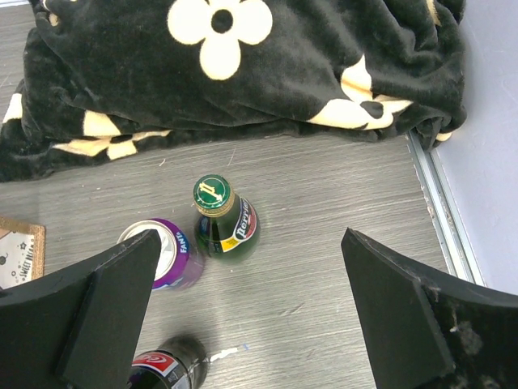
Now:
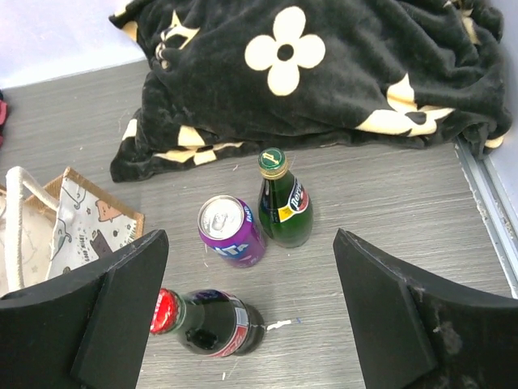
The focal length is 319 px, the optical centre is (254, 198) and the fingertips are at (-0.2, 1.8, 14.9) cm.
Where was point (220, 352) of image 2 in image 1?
out of view
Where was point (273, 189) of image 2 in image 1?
[214, 222]
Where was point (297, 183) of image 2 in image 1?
[244, 208]
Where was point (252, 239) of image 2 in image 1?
[188, 267]
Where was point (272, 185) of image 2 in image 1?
[213, 219]
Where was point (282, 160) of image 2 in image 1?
[226, 195]
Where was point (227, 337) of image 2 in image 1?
out of view
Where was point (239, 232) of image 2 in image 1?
[173, 268]
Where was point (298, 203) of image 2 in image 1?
[245, 230]
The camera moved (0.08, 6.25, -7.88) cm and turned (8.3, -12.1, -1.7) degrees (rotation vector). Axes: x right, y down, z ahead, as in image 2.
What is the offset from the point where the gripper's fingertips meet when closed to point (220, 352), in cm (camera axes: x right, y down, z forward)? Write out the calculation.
Same point in image 1: out of view, so can't triangulate
Depth ≈ 27.2 cm
Right of the camera ≈ -2.9 cm
Down from the camera ≈ 13.3 cm
Offset = (right, down, depth) - fingertips = (-2.9, 13.3, 27.2) - (-0.2, 1.8, 14.9) = (-2.7, 11.5, 12.3) cm
Between the fingers? no
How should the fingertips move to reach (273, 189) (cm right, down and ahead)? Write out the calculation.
Same point in image 1: (214, 222)
Lens distortion: small
Corrected for the turn = (214, 222) rotated by (-8.3, 12.1, 1.7) degrees = (280, 269)
Parallax in y = 269 - 189 = 80 px
Pixels from centre = 269 - 198 = 71 px
Depth = (focal length * move down - pixels from centre * move ahead) / parallax = (319 * 6.25 - 71 * (-7.88)) / 80 = (1993.75 - (-559.48)) / 80 = 2553.23 / 80 = 31.9 cm
Right of the camera = (x - centre x) * depth / focal length = (273 - 254) * 31.9 / 319 = 1.9 cm
Down from the camera = (y - centre y) * depth / focal length = (189 - 198) * 31.9 / 319 = -0.9 cm
Offset = (right, down, depth) - fingertips = (1.9, -0.9, 31.9) - (-0.2, 1.8, 14.9) = (2.1, -2.7, 17.0) cm
Between the fingers? no
